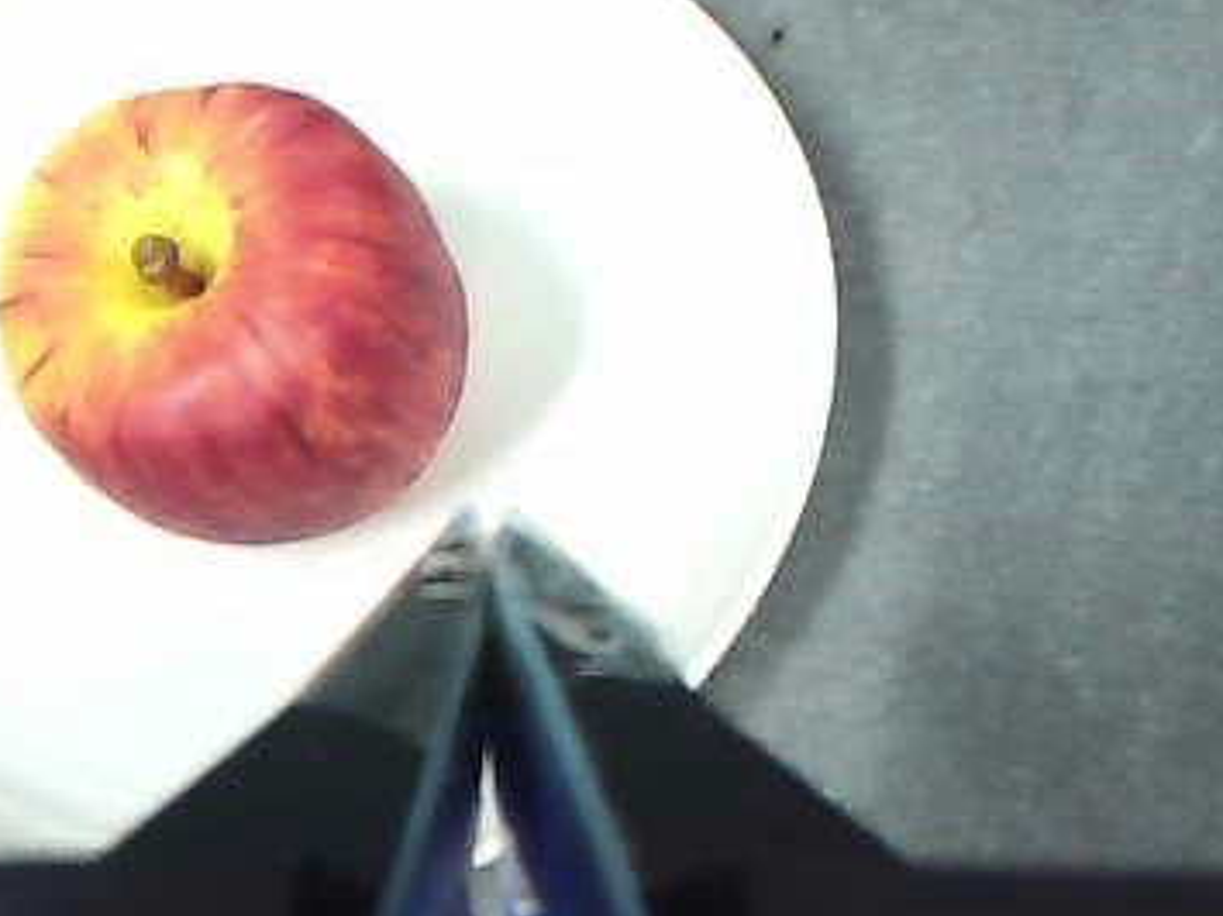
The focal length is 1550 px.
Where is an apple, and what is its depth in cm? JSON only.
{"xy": [232, 297], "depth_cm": 21.8}
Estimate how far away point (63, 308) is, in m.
0.225
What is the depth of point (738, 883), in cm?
6.1
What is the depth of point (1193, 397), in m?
0.258
